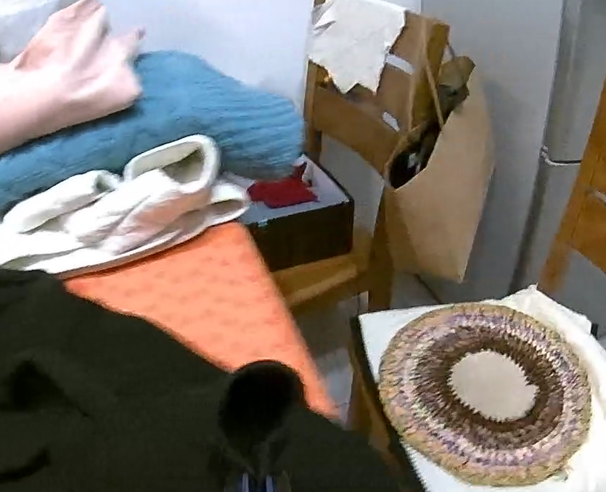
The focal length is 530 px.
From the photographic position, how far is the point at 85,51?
47.6 centimetres

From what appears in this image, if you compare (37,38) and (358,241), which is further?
(358,241)

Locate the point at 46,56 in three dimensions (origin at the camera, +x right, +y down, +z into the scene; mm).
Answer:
(-260, -213, 503)

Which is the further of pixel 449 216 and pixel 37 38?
pixel 449 216

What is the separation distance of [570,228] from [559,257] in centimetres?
6.5

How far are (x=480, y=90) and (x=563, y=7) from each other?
9.78 inches

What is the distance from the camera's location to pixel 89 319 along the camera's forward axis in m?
0.413

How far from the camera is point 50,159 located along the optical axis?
0.459m

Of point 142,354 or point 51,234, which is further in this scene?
point 51,234

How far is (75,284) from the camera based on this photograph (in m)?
0.475

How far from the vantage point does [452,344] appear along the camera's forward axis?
86.2 cm

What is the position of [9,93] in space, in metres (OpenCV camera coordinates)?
(-0.269, -0.156, 0.446)

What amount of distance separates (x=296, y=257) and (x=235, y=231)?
0.529 metres

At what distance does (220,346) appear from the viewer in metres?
0.406

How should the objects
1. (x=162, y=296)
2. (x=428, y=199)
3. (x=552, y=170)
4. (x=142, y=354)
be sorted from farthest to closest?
(x=552, y=170) > (x=428, y=199) > (x=162, y=296) > (x=142, y=354)

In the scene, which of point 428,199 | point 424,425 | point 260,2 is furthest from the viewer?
point 260,2

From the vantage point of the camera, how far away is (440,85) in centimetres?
88.8

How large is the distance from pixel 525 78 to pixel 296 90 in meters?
0.559

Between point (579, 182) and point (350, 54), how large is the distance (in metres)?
0.532

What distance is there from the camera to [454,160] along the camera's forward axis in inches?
35.29

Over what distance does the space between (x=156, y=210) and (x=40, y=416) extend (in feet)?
0.681

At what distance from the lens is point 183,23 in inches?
44.75

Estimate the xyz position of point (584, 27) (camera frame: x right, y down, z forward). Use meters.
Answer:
(0.520, -0.428, 0.851)
